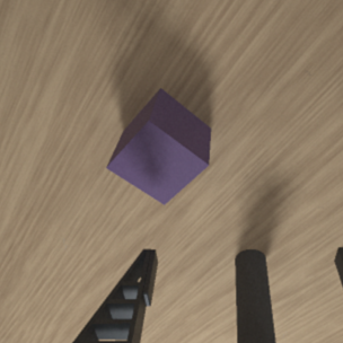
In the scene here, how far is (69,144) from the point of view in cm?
17.7

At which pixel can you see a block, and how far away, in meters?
(162, 148), 0.135 meters

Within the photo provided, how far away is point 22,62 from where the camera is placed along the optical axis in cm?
15.4

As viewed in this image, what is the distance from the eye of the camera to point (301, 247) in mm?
201

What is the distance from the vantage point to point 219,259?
216mm

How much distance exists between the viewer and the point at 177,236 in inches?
8.16

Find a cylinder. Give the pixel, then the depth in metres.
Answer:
[254, 316], 0.172 metres

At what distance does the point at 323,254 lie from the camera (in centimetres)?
20.3

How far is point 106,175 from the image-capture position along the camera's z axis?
185mm

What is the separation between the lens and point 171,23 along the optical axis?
0.14 meters
